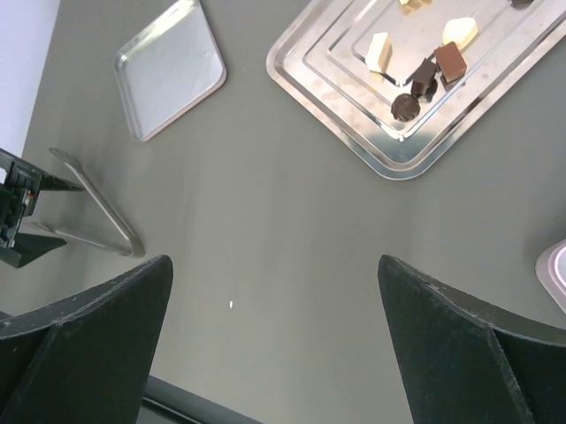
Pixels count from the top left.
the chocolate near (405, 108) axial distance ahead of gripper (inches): 9.2
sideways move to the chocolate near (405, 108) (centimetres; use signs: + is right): 13.2
